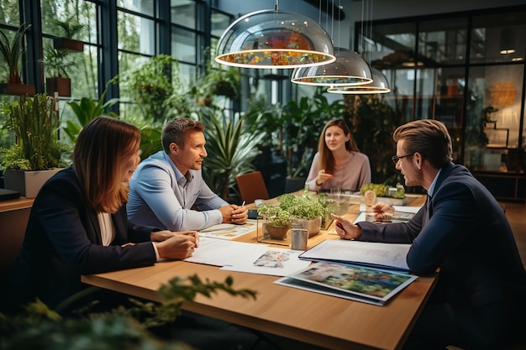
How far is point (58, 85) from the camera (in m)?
4.438
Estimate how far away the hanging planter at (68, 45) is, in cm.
448.8
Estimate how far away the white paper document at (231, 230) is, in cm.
249.4
